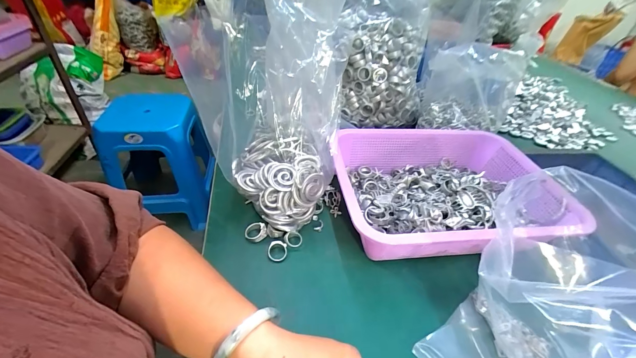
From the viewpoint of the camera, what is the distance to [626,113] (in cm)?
76.5

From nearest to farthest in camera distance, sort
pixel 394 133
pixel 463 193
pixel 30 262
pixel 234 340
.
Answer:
pixel 30 262 < pixel 234 340 < pixel 463 193 < pixel 394 133

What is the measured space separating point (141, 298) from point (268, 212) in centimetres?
16.2

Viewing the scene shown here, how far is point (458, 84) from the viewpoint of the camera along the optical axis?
1.763 ft

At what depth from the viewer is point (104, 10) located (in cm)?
189.1

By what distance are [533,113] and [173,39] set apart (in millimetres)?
2395

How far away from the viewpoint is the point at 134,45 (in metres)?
2.119

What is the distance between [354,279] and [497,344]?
15.8 cm

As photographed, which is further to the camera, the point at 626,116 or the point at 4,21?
the point at 4,21

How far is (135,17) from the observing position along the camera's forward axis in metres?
2.067

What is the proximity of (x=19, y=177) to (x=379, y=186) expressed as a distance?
1.247ft

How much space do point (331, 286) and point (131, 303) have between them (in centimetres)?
19.8

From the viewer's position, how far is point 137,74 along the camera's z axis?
7.144 ft

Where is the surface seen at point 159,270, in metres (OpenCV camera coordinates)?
(-0.143, 0.083, 0.260)

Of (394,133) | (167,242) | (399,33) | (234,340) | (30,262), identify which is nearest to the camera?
(30,262)

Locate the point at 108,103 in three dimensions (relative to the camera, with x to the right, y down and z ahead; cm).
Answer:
(-108.5, -39.2, 148.5)

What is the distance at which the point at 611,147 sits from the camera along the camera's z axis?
640mm

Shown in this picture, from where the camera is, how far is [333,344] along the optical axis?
222mm

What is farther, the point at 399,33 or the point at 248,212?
the point at 399,33

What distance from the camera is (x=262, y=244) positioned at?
370 mm

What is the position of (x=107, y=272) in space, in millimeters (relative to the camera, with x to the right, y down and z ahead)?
(-175, 77, 239)

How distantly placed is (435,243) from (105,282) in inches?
12.10

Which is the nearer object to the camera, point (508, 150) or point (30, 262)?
point (30, 262)
